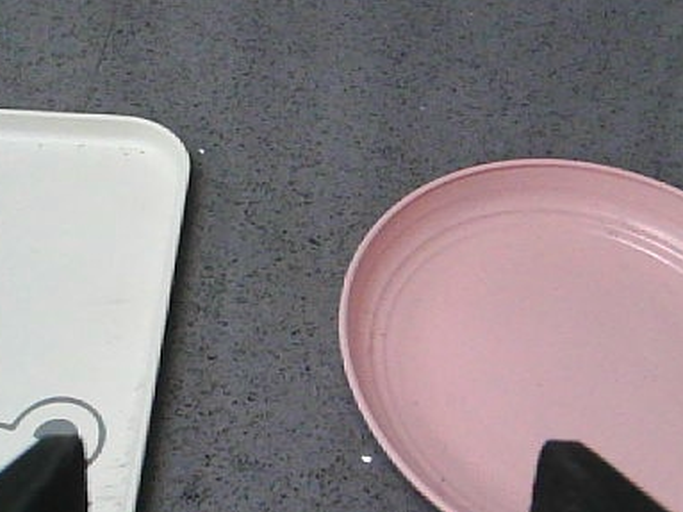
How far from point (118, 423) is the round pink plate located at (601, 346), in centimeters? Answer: 19.9 centimeters
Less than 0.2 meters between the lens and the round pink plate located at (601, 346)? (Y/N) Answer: N
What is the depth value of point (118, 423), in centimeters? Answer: 33.2 centimeters
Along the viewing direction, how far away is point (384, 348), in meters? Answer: 0.358 meters
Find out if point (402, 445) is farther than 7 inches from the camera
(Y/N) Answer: Y
